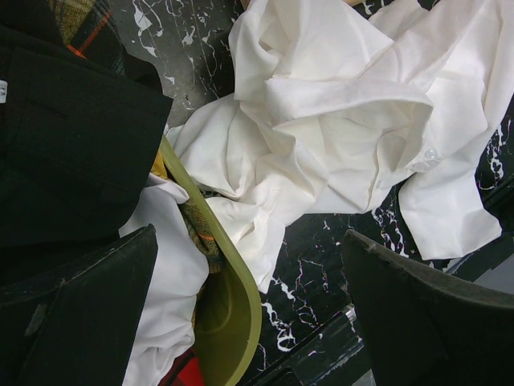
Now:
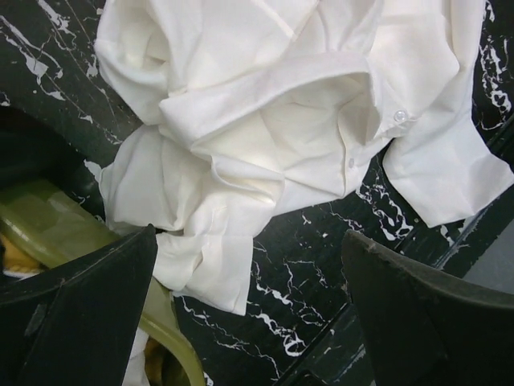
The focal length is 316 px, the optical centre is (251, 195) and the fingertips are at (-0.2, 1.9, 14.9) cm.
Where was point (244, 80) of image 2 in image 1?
[334, 83]
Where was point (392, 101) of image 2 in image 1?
[428, 140]
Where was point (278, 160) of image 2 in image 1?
[325, 163]
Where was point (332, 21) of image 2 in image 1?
[405, 59]
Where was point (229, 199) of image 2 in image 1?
[283, 183]
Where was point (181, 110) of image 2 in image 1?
[284, 91]
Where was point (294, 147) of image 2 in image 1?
[340, 156]
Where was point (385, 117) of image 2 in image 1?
[422, 150]
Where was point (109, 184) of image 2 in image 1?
[174, 143]
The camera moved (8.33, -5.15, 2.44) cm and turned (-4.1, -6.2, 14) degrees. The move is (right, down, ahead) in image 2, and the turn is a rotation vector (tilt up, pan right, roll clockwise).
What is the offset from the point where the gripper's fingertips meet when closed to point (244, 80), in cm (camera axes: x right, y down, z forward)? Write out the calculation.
In image 1: (334, 83)
Lens distortion: small
With the camera's turn undone = (334, 83) rotated by (4.1, 6.2, -14) degrees = (340, 31)
Shift in x = 340 - 244 = 96 px
Pixels from centre = 340 - 251 = 89 px
Depth = (focal length * move right - pixels from centre * move ahead) / shift = (316 * 8.33 - 89 * 2.44) / 96 = (2632.28 - 217.16) / 96 = 2415.12 / 96 = 25.2 cm
Right of the camera = (x - centre x) * depth / focal length = (244 - 251) * 25.2 / 316 = -0.6 cm
Down from the camera = (y - centre y) * depth / focal length = (80 - 195) * 25.2 / 316 = -9.2 cm
From the fingertips = (right, down, depth) - fingertips = (-0.6, -9.2, 25.2) - (-0.2, 1.9, 14.9) = (-0.4, -11.1, 10.3) cm
Between the fingers? no
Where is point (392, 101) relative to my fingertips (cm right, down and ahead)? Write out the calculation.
In image 1: (428, 140)
Lens distortion: small
With the camera's turn undone = (428, 140) rotated by (4.1, 6.2, -14) degrees = (456, 62)
Shift in x = 456 - 392 = 64 px
Pixels from centre = 456 - 251 = 205 px
Depth = (focal length * move right - pixels from centre * move ahead) / shift = (316 * 8.33 - 205 * 2.44) / 64 = (2632.28 - 500.2) / 64 = 2132.08 / 64 = 33.3 cm
Right of the camera = (x - centre x) * depth / focal length = (392 - 251) * 33.3 / 316 = 14.9 cm
Down from the camera = (y - centre y) * depth / focal length = (101 - 195) * 33.3 / 316 = -9.9 cm
From the fingertips = (right, down, depth) - fingertips = (14.9, -9.9, 33.3) - (-0.2, 1.9, 14.9) = (15.1, -11.8, 18.4) cm
Between the fingers? no
